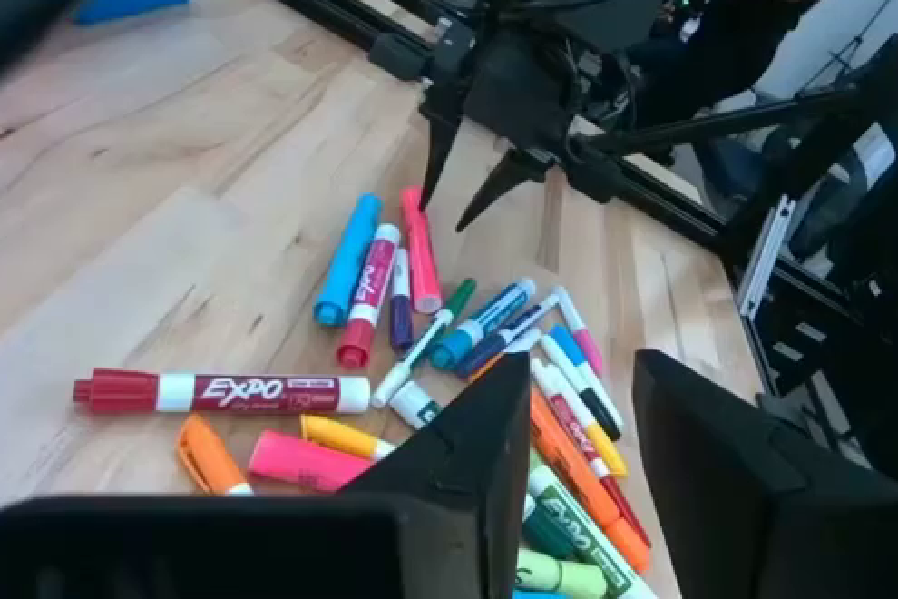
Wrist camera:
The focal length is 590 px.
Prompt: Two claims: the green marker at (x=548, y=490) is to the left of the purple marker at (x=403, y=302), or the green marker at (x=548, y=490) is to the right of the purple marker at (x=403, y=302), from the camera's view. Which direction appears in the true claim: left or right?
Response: Right

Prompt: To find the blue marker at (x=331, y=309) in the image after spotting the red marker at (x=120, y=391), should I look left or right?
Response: Right

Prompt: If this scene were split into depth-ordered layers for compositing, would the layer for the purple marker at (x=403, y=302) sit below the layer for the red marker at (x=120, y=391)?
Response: Yes

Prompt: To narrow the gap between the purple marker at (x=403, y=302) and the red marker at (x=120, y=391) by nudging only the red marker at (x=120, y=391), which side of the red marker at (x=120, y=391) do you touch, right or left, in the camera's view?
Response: Left

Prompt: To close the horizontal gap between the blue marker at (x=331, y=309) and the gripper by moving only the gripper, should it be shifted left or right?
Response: Left

